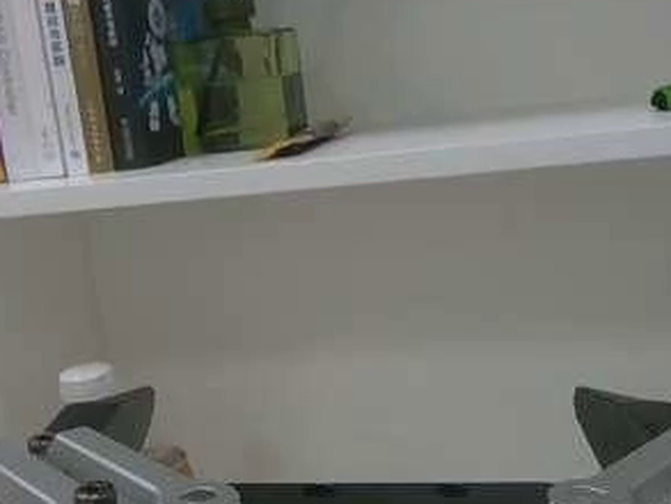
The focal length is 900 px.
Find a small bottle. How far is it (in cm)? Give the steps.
Location: (241, 92)
Edge pixels: (176, 79), (299, 64)
Apparent span = √((299 - 176)² + (79 - 64)²) = 124 px
True span ≈ 9.6 cm
Distance from the camera = focal length × true span / apparent span = 900 × 9.6 / 124 = 69.7 cm
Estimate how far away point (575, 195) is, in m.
0.765
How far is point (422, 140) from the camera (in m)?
0.607
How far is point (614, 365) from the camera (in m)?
0.783
